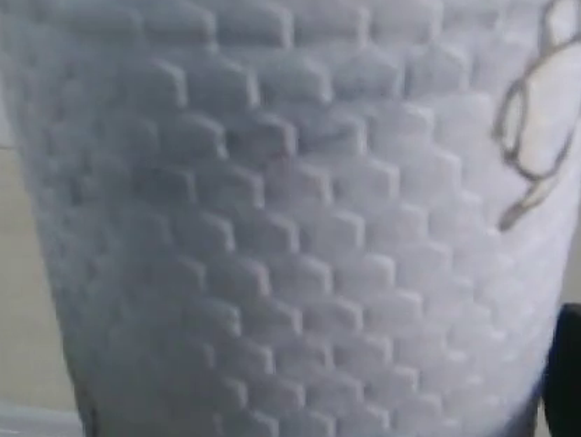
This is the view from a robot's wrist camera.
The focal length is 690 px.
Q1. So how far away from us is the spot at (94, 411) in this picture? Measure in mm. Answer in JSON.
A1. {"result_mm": 100}

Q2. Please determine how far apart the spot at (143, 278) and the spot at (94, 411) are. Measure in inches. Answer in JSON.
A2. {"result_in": 1.3}

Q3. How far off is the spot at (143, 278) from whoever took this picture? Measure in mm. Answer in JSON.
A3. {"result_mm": 77}

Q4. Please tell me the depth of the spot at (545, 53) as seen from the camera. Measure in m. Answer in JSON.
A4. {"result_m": 0.068}

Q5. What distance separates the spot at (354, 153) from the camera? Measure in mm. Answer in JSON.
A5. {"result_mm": 66}

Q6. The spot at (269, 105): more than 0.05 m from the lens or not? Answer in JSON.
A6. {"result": true}

